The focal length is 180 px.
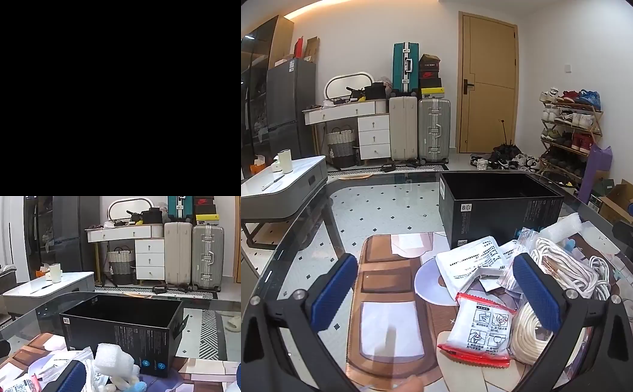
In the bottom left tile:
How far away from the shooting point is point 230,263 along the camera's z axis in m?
2.022

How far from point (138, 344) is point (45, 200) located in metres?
2.936

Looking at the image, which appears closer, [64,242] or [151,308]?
[151,308]

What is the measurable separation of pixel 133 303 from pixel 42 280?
128.3 cm

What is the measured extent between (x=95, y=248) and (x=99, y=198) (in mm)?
778

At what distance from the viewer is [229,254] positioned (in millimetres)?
1992

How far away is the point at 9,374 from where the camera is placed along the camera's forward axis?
0.247m

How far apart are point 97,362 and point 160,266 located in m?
1.916

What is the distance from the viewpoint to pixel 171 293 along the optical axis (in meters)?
1.837

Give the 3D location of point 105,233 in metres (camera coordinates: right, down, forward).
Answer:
(-0.197, -0.721, 2.111)

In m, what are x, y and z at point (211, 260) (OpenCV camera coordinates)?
(0.911, -0.361, 1.694)

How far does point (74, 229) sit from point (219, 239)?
1.721 metres

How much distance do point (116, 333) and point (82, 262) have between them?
86.42 inches

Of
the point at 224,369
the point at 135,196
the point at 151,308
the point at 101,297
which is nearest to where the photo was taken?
the point at 224,369

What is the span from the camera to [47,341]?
13.53 inches

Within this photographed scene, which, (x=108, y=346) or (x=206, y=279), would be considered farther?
(x=206, y=279)

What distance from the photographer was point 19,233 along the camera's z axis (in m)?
2.762

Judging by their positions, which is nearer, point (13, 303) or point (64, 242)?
point (13, 303)

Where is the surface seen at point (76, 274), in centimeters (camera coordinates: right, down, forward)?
(-36.1, -16.1, 144.1)

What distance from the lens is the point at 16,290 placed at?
4.081 ft

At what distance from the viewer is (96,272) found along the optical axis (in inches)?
98.10

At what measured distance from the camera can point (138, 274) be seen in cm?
213.1

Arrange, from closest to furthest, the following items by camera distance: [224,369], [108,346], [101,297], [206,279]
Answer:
[108,346], [224,369], [101,297], [206,279]
